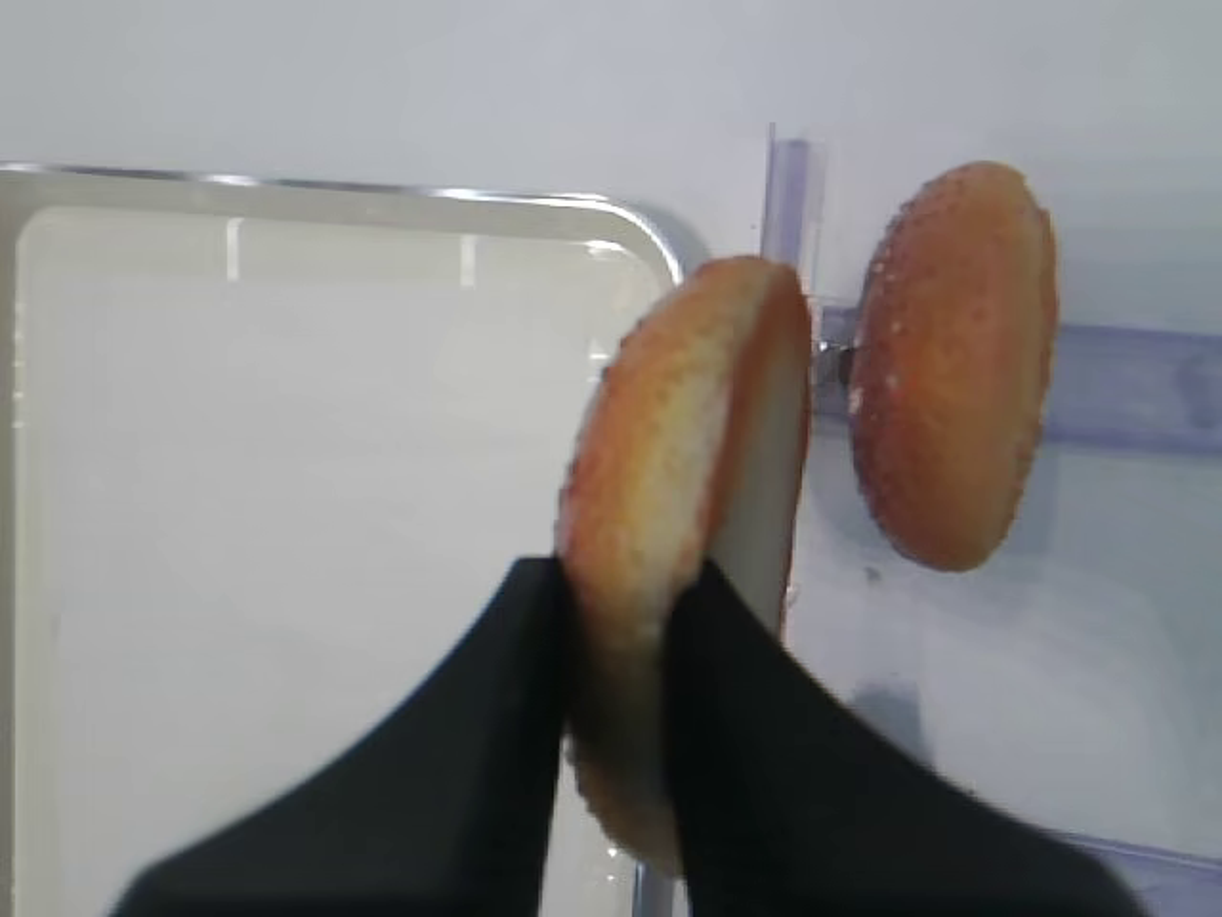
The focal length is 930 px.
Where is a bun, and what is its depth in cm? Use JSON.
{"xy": [684, 476], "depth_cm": 10.9}
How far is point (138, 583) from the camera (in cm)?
33.7
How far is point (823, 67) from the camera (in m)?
0.275
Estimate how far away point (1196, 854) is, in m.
0.269
